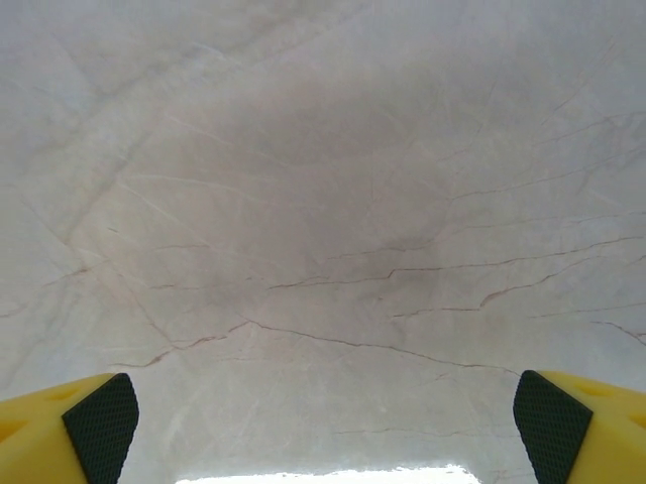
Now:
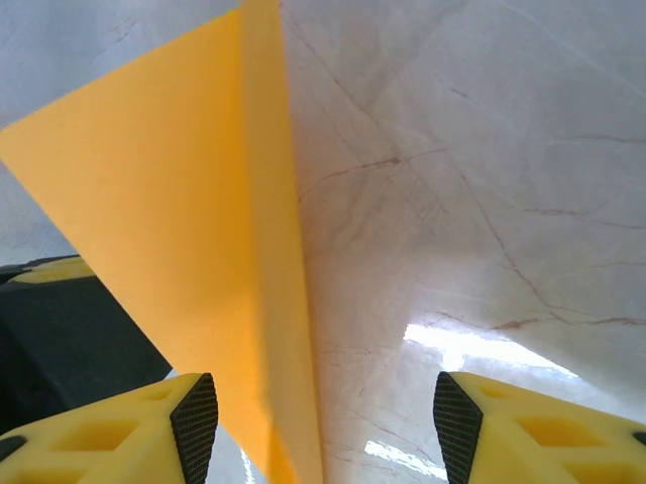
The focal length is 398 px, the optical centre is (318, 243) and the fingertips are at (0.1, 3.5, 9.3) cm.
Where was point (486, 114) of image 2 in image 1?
[126, 240]
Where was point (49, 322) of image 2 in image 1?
out of view
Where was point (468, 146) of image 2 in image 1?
[120, 257]
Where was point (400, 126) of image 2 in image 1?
[85, 250]
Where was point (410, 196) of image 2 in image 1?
[93, 291]
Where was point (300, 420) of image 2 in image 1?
out of view
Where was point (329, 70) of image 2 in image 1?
[44, 222]
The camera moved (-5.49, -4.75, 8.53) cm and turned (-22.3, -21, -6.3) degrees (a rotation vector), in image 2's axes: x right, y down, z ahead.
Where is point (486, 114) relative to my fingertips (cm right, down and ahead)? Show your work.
Same point in image 1: (126, 240)
Lens distortion: small
Corrected for the turn = (126, 240) rotated by (22.3, 21, 6.3) degrees = (287, 70)
Disparity in x = 287 − 486 = -199 px
Pixels from centre = 287 − 318 = -31 px
Depth = (focal length × move right − pixels from centre × move ahead) / disparity = (398 × (-5.49) − (-31) × 8.53) / (-199) = (-2185.02 − (-264.43)) / (-199) = -1920.59 / (-199) = 9.7 cm
Right of the camera = (x − centre x) × depth / focal length = (486 − 318) × 9.7 / 398 = 4.1 cm
Down from the camera = (y − centre y) × depth / focal length = (114 − 243) × 9.7 / 398 = -3.1 cm
From the fingertips = (right, down, depth) − fingertips = (4.1, -3.1, 9.7) − (0.1, 3.5, 9.3) = (4.0, -6.6, 0.4) cm
Would closing now pinch that exact spot? no
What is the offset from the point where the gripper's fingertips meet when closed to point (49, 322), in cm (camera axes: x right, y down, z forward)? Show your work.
Same point in image 1: out of view, so can't triangulate
Depth by eye ≈ 11.7 cm
Right of the camera = (x − centre x) × depth / focal length = (49 − 318) × 11.7 / 398 = -7.9 cm
Down from the camera = (y − centre y) × depth / focal length = (322 − 243) × 11.7 / 398 = 2.3 cm
From the fingertips = (right, down, depth) − fingertips = (-7.9, 2.3, 11.7) − (0.1, 3.5, 9.3) = (-8.0, -1.2, 2.4) cm
Would closing now pinch that exact spot? no
